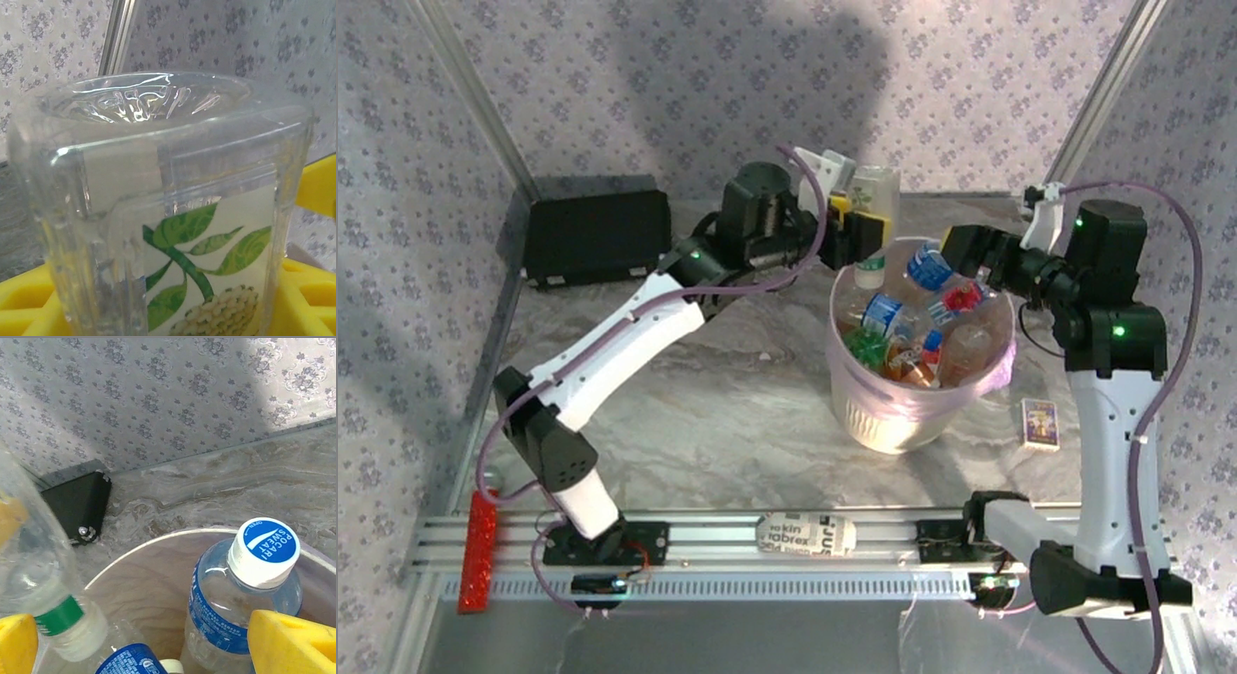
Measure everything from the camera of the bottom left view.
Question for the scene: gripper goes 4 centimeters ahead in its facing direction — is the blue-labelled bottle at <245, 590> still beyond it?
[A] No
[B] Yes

B

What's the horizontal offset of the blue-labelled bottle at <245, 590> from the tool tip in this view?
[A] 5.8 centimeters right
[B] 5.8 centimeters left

A

